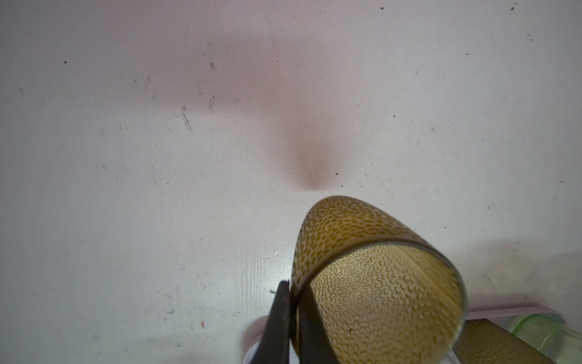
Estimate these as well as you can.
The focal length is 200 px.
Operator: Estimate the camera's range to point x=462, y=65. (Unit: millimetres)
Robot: around 198 millimetres
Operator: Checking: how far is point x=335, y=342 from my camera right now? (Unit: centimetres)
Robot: around 10.5 centimetres
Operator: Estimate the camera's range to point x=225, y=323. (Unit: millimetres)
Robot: around 220 millimetres
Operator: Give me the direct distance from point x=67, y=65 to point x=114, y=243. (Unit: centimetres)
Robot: around 15.2 centimetres
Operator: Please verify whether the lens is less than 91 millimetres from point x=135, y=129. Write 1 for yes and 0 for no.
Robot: 0
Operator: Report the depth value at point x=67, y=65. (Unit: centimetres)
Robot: around 17.4 centimetres
